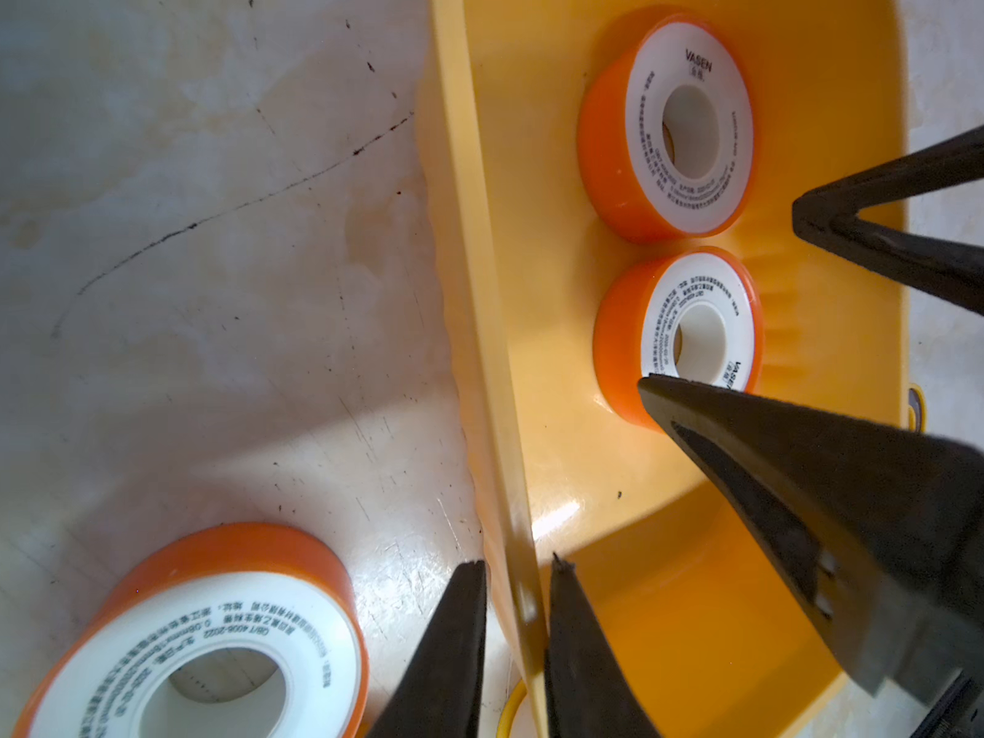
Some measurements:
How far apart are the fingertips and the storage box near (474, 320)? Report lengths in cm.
6.0
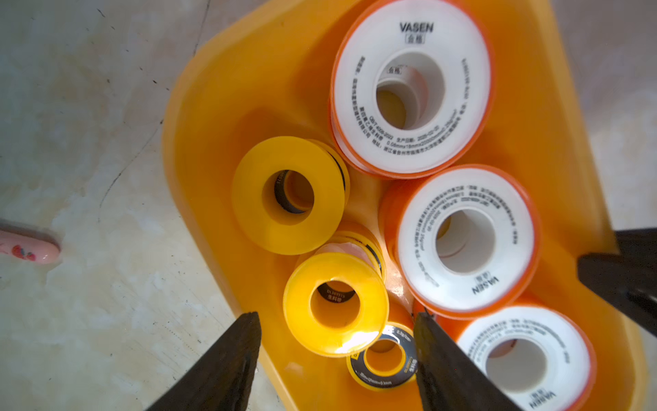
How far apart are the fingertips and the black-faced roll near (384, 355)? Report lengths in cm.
10.0
